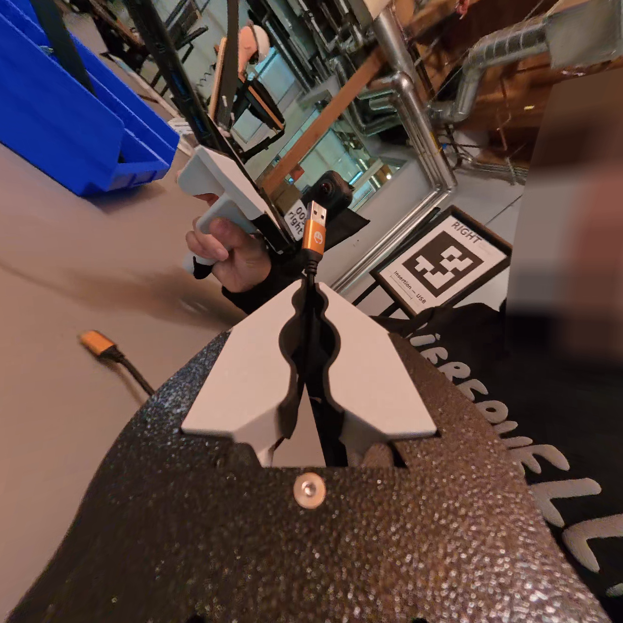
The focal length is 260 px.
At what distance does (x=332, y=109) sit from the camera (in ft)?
11.251

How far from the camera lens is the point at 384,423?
0.218ft

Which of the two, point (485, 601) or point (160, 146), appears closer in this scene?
point (485, 601)

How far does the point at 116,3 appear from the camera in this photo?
4140 millimetres

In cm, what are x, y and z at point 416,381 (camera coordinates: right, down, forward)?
(3.1, 2.1, 7.8)

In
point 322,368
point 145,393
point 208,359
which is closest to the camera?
point 208,359

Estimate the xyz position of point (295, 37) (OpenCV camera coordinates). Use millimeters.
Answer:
(-286, -4969, 4745)

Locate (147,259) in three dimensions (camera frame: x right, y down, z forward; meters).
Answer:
(-0.197, -0.063, 0.315)

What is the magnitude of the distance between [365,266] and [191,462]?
430.3 centimetres

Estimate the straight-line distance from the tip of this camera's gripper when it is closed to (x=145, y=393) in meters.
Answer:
0.154

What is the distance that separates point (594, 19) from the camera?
139.8cm

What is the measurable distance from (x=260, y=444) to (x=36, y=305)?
0.710 feet

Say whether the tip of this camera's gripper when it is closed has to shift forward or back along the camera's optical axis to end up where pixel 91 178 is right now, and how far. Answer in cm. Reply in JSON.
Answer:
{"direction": "forward", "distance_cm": 13.5}

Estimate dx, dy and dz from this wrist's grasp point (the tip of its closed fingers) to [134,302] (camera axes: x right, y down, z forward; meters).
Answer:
(-0.172, 0.006, 0.101)

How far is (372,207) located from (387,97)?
1.315 meters

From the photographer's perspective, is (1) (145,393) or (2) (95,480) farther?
(1) (145,393)

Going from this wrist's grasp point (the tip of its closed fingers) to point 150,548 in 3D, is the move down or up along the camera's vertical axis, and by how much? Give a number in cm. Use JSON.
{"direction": "down", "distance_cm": 5.3}

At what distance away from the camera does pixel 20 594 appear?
104mm

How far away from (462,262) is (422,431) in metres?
0.777

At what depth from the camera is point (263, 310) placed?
0.108 m

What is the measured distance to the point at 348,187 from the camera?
29.2 centimetres

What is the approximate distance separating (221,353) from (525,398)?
1.121 ft

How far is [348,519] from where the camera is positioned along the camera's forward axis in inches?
1.82

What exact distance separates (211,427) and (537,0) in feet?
12.706

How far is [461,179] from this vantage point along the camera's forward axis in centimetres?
380.4

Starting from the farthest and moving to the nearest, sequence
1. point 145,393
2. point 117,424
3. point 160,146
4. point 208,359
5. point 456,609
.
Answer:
point 160,146
point 145,393
point 117,424
point 208,359
point 456,609

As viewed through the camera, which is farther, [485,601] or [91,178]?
[91,178]
